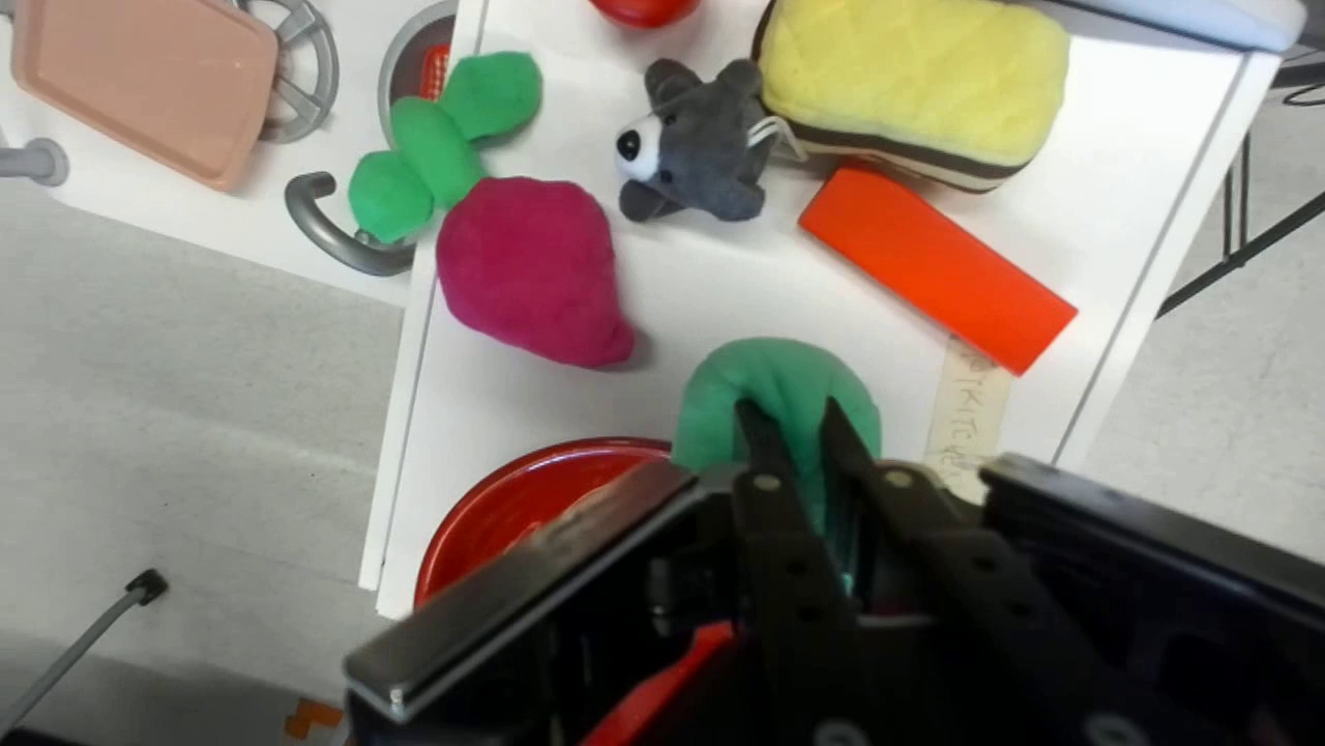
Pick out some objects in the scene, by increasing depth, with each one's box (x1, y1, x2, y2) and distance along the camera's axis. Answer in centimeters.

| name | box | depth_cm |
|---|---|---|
| yellow plush sandwich | [753, 0, 1069, 192] | 20.6 |
| gray plush mouse | [615, 59, 773, 222] | 21.6 |
| purple plush beet | [437, 177, 635, 368] | 24.2 |
| orange rectangular block | [800, 165, 1077, 376] | 25.0 |
| pink plastic tray | [12, 0, 277, 191] | 64.7 |

